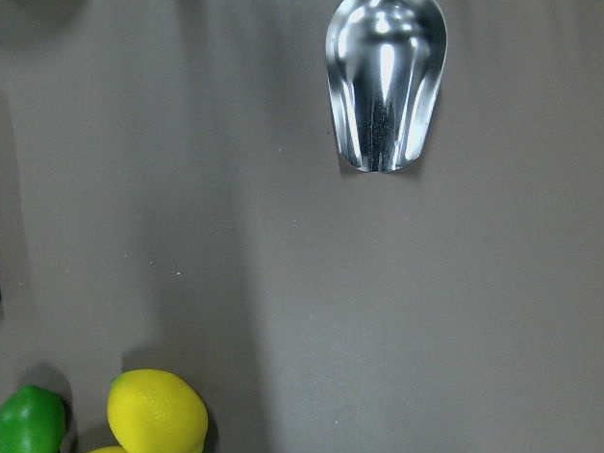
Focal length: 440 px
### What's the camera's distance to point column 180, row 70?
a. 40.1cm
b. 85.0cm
a.

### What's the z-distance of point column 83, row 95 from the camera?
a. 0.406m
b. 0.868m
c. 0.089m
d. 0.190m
a.

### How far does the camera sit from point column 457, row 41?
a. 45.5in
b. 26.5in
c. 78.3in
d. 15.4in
d.

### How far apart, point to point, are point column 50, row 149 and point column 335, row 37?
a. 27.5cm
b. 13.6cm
a.

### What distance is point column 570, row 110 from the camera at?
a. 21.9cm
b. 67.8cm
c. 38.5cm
c.

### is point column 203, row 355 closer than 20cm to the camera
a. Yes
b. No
b.

